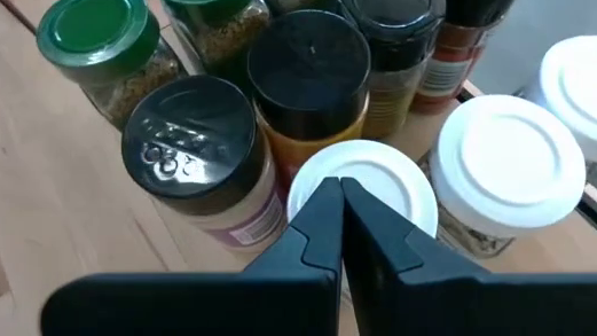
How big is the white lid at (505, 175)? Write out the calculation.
True span ~ 4.6 cm
Opposite edges: (481, 232), (535, 105)
Span in pixels = sqrt((535 - 481)**2 + (232 - 105)**2) = 138 px
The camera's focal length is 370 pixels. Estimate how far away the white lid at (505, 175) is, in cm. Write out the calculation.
Distance from the camera = focal length * true span / span in pixels = 370 * 4.6 / 138 = 12.3 cm
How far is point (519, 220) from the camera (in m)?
0.107
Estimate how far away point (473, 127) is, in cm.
12.0
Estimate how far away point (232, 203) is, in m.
0.126
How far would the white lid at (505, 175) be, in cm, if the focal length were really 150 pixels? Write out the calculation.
Distance from the camera = focal length * true span / span in pixels = 150 * 4.6 / 138 = 5.0 cm
